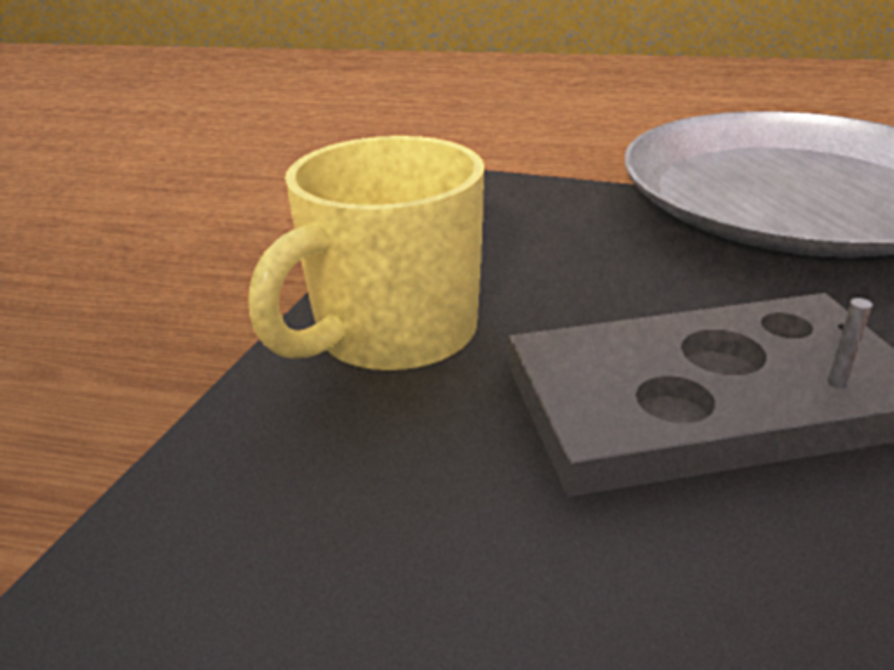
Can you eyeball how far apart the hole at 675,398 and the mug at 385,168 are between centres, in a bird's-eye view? 121 mm.
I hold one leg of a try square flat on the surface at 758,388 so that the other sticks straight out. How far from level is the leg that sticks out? 90°.
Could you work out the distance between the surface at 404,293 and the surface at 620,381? 81 mm.
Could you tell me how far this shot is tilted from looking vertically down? 57°.
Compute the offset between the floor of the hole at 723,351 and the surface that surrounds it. 10 mm.
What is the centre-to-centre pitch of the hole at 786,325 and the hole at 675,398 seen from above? 66 mm.
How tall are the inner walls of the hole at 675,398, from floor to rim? 9 mm.
